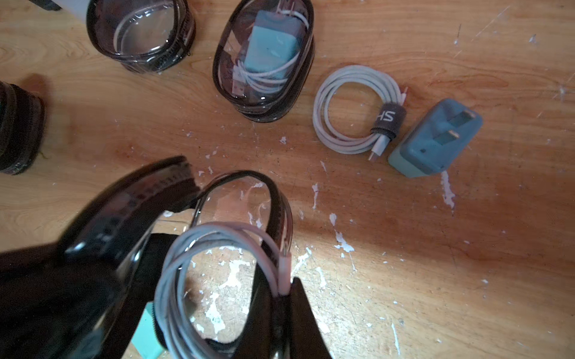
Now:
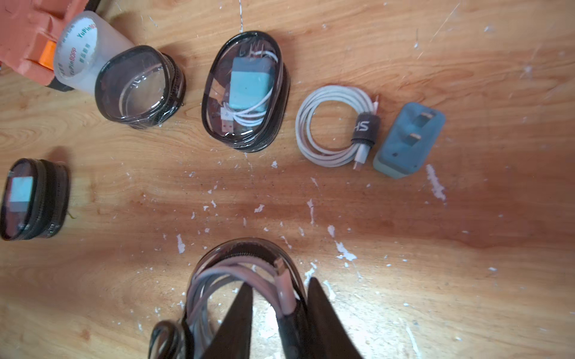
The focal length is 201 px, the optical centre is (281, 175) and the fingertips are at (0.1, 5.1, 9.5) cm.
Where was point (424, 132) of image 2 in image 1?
[460, 132]
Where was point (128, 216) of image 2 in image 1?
[111, 166]
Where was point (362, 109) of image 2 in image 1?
[389, 99]
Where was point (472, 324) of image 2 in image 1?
[455, 329]
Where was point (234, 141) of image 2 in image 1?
[243, 105]
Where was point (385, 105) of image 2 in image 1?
[412, 99]
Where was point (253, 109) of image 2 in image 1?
[271, 75]
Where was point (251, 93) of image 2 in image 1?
[272, 55]
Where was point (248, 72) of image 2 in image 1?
[273, 31]
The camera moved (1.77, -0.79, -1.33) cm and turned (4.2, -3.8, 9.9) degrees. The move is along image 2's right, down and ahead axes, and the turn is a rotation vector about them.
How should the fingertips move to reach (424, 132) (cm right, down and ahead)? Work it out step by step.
Same point in image 1: (460, 132)
Lens distortion: small
With the camera's turn undone = (460, 132) rotated by (-4.2, 3.8, -9.9) degrees = (472, 113)
Parallax in x = 472 - 424 = 48 px
Pixels from centre = 472 - 281 = 191 px
Depth = (focal length * move right - pixels from centre * move ahead) / parallax = (201 * 1.77 - 191 * (-1.33)) / 48 = (355.77 - (-254.03)) / 48 = 609.8 / 48 = 12.7 cm
Right of the camera ~ 9.1 cm
Down from the camera ~ -2.5 cm
From the fingertips = (right, down, depth) - fingertips = (9.1, -2.5, 12.7) - (0.1, 5.1, 9.5) = (9.0, -7.6, 3.2) cm
Between the fingers? no
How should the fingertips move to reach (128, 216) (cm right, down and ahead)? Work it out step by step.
Same point in image 1: (111, 166)
Lens distortion: small
With the camera's turn undone = (111, 166) rotated by (-4.2, 3.8, -9.9) degrees = (134, 208)
Parallax in y = 208 - 216 = -8 px, too small to triangulate
Estimated depth ~ 25.7 cm
Right of the camera ~ -19.5 cm
Down from the camera ~ 4.9 cm
From the fingertips = (right, down, depth) - fingertips = (-19.5, 4.9, 25.7) - (0.1, 5.1, 9.5) = (-19.6, -0.2, 16.2) cm
Between the fingers? no
